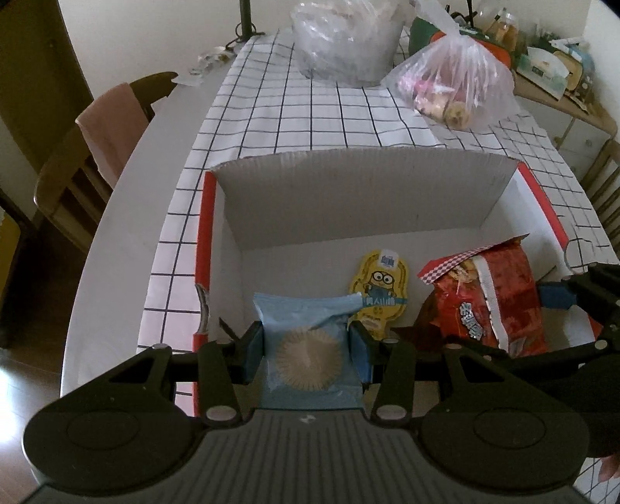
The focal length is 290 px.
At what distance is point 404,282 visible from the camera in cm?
25.1

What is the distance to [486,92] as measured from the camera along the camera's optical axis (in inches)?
13.07

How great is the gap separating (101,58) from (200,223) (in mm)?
980

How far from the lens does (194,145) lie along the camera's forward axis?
36.6 centimetres

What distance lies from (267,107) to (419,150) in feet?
1.02

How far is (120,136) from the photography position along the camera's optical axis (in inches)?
20.05

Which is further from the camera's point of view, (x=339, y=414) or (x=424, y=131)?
(x=424, y=131)

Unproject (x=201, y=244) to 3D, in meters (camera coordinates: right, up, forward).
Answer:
(-0.063, 0.008, 0.165)

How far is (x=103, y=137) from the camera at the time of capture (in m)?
0.47

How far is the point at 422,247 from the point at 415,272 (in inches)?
1.25

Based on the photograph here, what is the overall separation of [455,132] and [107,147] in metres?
0.69

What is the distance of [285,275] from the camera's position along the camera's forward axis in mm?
268

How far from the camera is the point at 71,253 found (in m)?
1.22

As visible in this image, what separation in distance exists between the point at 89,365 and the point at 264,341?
22.9 cm

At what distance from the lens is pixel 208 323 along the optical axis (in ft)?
0.49

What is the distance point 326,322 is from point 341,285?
0.12 m

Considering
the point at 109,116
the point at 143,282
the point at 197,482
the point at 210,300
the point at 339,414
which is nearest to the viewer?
the point at 197,482

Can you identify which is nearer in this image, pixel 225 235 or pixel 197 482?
pixel 197 482

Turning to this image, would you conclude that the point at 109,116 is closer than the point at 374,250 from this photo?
No

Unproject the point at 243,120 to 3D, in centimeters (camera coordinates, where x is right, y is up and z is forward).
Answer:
(-9.7, 21.1, 40.2)

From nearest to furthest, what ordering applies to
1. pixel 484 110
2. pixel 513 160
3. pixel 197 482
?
pixel 197 482 < pixel 513 160 < pixel 484 110

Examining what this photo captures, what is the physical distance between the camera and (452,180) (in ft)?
0.75

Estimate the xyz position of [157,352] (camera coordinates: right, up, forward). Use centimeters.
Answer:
(-5.0, -3.2, 8.6)
